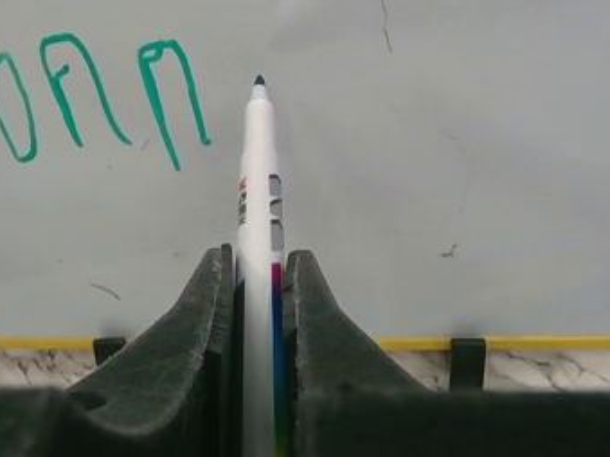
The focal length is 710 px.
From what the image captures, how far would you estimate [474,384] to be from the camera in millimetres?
279

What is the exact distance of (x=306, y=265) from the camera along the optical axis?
13.8cm

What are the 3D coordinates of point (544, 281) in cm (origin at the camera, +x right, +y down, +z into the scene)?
(8.8, 1.9, 26.2)

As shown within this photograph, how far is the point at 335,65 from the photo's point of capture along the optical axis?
211mm

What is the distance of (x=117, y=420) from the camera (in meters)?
0.068

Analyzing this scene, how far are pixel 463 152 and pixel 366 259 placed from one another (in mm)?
57

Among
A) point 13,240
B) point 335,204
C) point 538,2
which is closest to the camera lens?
point 538,2

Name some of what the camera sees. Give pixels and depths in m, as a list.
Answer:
- marker (260,191): 0.159 m
- whiteboard (528,99): 0.215 m

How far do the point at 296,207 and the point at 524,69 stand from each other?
8.9cm

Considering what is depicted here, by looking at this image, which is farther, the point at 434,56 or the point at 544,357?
the point at 544,357

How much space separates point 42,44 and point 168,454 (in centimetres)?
18.2

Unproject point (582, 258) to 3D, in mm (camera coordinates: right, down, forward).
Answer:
(99, 10, 254)

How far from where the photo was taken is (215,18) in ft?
0.667

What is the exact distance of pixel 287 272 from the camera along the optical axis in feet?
0.451

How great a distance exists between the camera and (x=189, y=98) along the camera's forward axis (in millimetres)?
221

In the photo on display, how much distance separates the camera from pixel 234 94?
220mm

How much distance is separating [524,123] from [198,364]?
0.162m

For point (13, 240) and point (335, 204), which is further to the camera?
point (13, 240)
